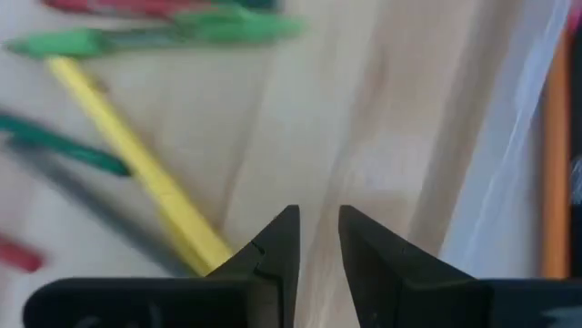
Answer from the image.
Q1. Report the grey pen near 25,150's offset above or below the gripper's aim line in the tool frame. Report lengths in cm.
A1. 1.3 cm up

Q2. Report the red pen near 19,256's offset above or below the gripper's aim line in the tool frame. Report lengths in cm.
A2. 3.5 cm down

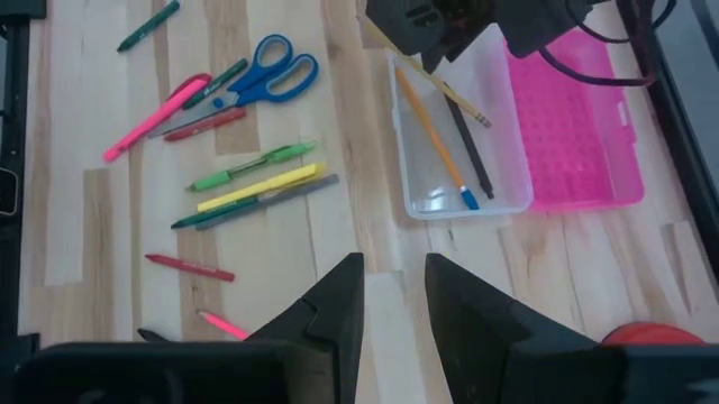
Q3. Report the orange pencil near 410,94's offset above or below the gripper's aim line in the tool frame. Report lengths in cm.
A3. 2.7 cm up

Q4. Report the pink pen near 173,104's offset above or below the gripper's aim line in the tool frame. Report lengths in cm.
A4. 2.0 cm up

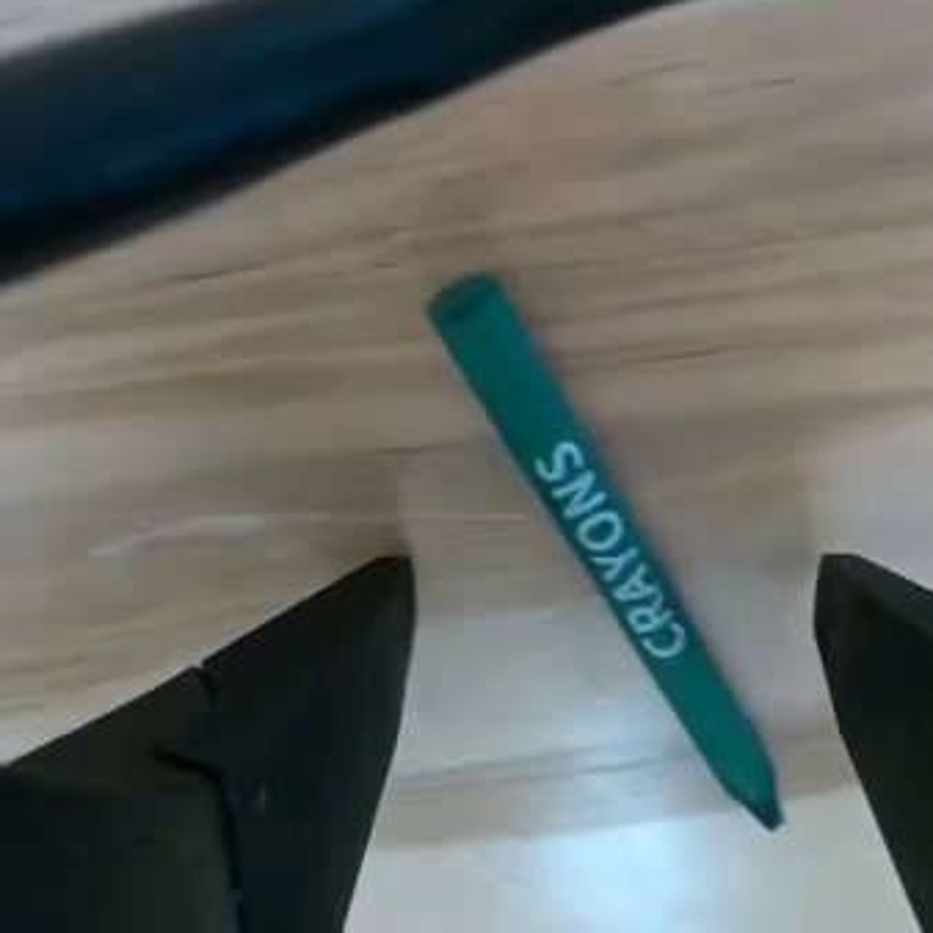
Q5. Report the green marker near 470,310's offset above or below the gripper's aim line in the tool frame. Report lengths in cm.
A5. 3.7 cm up

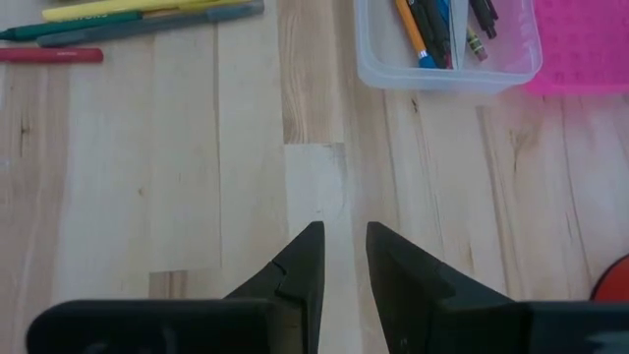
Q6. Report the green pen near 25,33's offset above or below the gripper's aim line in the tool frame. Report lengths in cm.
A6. 7.2 cm up

